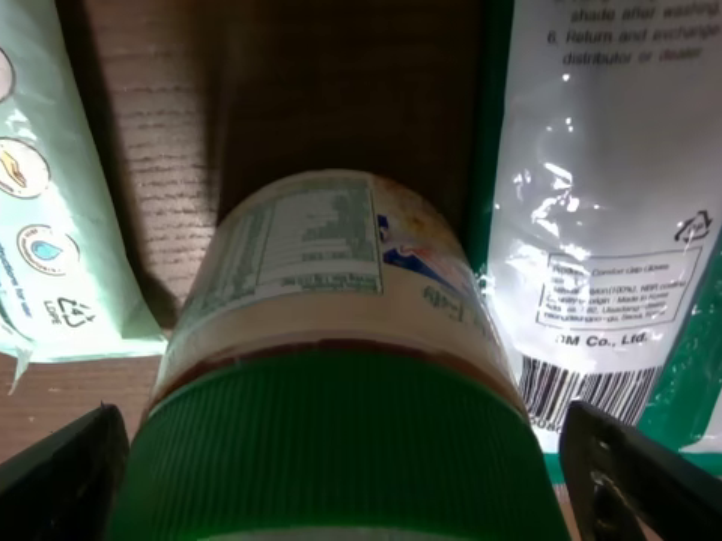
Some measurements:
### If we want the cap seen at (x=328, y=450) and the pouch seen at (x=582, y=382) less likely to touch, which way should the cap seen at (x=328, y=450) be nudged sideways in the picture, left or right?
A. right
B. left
B. left

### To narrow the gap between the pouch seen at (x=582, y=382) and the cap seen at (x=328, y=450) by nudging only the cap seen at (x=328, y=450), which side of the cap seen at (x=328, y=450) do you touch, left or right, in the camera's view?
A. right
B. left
B. left

